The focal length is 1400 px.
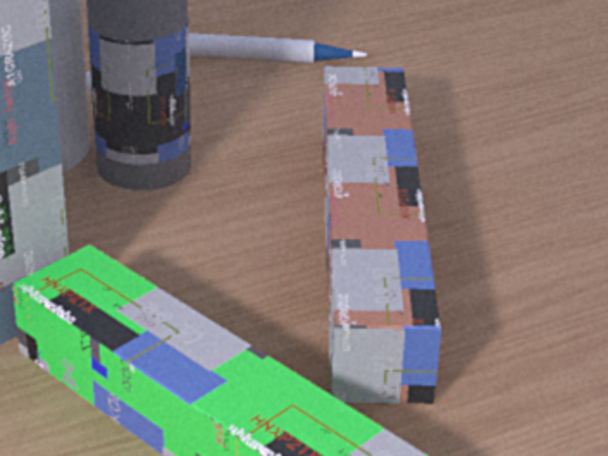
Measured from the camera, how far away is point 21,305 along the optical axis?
560 mm

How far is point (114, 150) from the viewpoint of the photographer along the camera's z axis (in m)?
0.677

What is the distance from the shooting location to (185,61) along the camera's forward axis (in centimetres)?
66.5

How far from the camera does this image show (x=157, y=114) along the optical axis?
2.181 ft

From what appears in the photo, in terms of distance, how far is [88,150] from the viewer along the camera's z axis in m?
0.717

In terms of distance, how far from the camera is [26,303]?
556 millimetres

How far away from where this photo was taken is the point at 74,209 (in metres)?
0.670

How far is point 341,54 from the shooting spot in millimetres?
801

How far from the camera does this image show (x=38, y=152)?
0.552m
